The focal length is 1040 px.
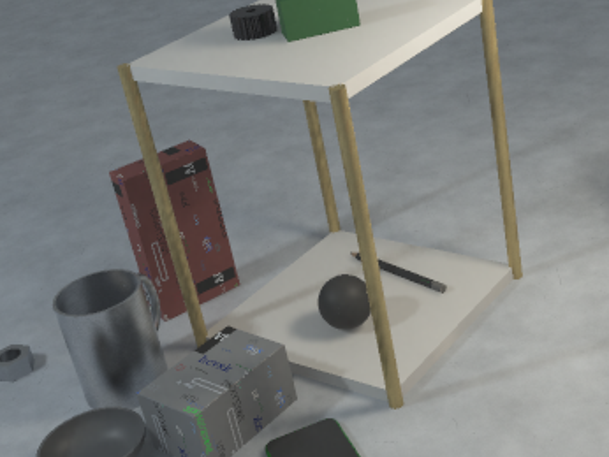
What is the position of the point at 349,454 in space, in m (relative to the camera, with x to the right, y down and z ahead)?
(0.040, 0.198, 0.911)

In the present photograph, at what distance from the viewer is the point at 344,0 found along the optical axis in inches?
37.37

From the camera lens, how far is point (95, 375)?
40.67 inches

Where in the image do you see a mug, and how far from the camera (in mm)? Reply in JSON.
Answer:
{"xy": [111, 336], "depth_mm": 1013}

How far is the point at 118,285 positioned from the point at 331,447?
29.5 centimetres

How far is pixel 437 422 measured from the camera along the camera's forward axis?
93.7 centimetres

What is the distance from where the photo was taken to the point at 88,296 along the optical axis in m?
1.079

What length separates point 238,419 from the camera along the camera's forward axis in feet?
3.124

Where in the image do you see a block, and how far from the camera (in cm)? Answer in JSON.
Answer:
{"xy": [317, 9], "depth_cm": 94.8}

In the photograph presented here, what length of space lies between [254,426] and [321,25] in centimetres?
37.5

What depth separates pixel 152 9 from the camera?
2444 mm

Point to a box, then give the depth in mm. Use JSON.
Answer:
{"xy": [217, 398], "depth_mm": 927}

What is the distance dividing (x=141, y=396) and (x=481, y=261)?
0.406 metres

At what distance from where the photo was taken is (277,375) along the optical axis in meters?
0.981

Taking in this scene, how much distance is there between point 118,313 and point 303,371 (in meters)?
0.187

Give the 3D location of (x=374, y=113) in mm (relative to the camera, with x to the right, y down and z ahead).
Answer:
(109, -181, 1626)

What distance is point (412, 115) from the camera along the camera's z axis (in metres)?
1.591
